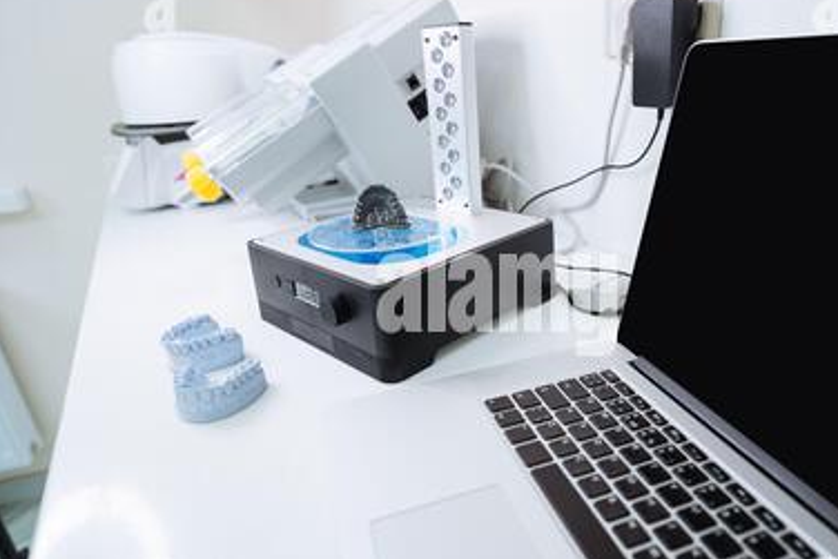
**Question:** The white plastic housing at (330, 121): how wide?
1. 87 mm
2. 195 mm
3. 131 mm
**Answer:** 2. 195 mm

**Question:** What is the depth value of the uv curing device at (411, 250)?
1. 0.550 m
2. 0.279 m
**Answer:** 1. 0.550 m

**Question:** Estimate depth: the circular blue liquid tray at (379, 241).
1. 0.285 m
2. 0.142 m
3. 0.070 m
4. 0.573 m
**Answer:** 4. 0.573 m

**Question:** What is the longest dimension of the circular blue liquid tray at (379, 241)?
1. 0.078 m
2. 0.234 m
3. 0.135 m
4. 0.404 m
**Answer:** 3. 0.135 m

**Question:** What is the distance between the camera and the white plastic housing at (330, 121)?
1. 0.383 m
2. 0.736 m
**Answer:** 2. 0.736 m

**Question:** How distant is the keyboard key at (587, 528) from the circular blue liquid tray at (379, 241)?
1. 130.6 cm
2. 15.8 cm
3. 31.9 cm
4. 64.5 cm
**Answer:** 3. 31.9 cm

